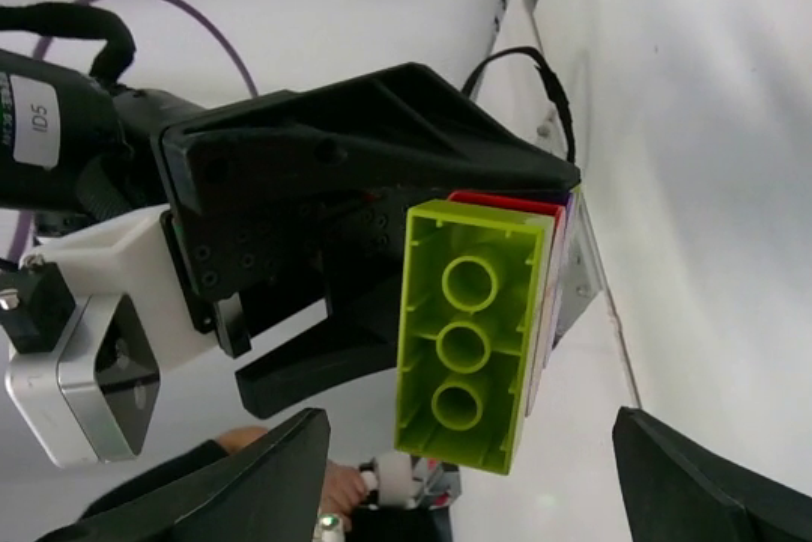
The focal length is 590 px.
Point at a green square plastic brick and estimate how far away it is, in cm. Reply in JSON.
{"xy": [477, 261], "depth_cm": 13.4}
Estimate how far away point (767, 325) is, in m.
0.312
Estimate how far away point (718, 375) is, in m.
0.350
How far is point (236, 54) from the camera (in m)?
0.756
